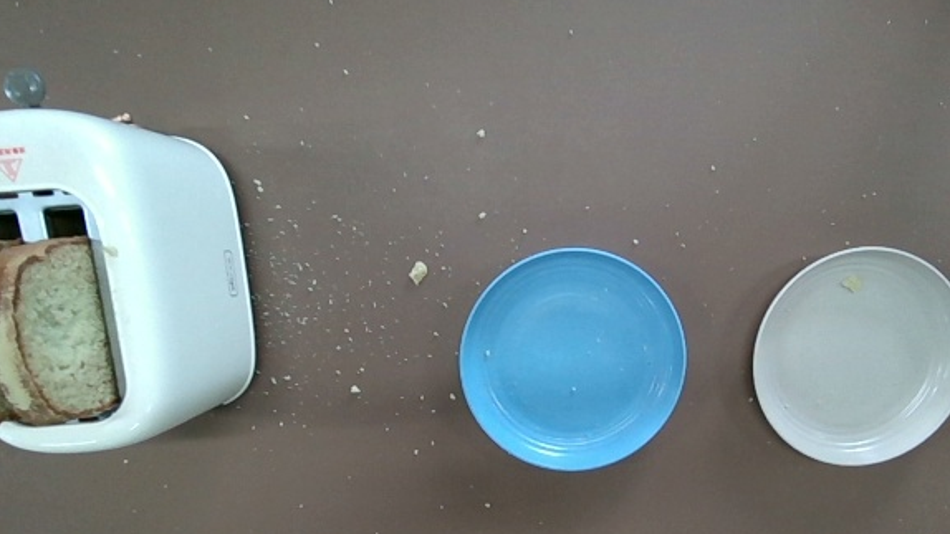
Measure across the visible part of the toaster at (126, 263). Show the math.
Actual size ≈ 21.5 cm
Endpoints: (126, 124), (126, 445)
Apparent size = 445 − 124 = 321 px
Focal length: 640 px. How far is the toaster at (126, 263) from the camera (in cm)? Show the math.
Distance = focal length × actual size / apparent size = 640 × 21.5 / 321 = 42.9 cm
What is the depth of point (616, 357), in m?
0.578
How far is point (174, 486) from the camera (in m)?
0.597
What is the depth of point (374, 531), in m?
0.609
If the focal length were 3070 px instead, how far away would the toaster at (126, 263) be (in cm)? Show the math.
Distance = focal length × actual size / apparent size = 3070 × 21.5 / 321 = 205.6 cm
